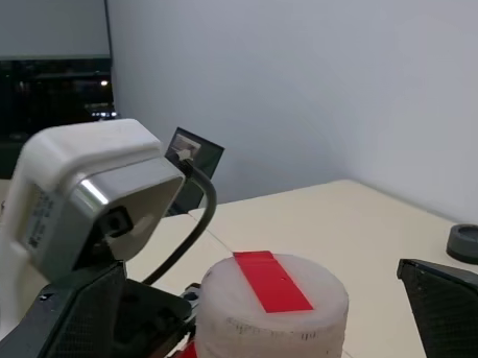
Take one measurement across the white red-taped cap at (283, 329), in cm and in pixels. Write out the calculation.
True size ≈ 3.5 cm
Opposite edges: (197, 318), (343, 337)
Size in pixels = √((343 - 197)² + (337 - 318)²) = 147 px
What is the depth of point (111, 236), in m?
0.119
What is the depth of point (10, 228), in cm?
11.3
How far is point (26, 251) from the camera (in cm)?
11.5
